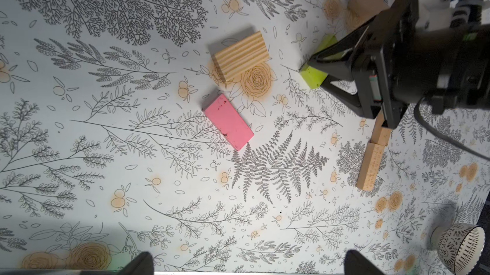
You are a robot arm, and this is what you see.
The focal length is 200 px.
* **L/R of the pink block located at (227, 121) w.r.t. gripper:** Left
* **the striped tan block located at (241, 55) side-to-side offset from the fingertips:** 5mm left
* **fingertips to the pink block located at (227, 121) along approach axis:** 150mm
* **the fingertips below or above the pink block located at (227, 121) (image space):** Below
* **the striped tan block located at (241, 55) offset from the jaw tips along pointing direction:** 173mm
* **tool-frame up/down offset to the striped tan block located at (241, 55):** 76mm up
